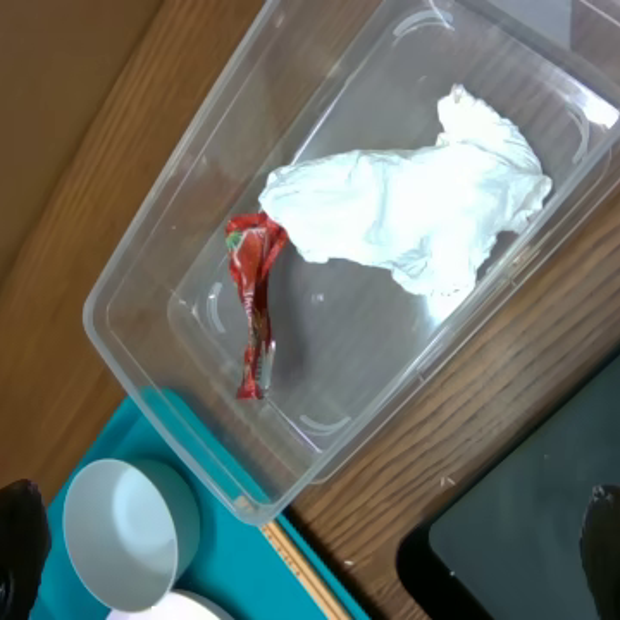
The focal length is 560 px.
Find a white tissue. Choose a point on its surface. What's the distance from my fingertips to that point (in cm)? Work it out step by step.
Where the fingertips would meet: pixel (310, 513), depth ≈ 9.5 cm
White tissue: pixel (403, 212), depth ≈ 33.7 cm
Ahead = object depth − fingertip depth = 33.7 − 9.5 = 24.2 cm
Right of the fingertips ≈ 5.6 cm
Down from the fingertips ≈ -9.2 cm
Straight-line distance = √(ahead² + right² + down²) = √(24.2² + 5.6² + (-9.2)²) = 26.5 cm
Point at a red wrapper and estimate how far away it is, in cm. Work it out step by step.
Position in the image: (254, 233)
Edges: (256, 214), (256, 398)
Size in pixels = 398 − 214 = 184 px
Real size ≈ 13.1 cm
Depth = focal length × real size ÷ size in pixels = 560 × 13.1 ÷ 184 = 39.9 cm
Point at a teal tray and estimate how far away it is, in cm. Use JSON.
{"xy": [238, 574], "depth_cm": 44.5}
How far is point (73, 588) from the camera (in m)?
0.529
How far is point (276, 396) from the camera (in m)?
0.423
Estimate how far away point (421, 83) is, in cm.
36.6
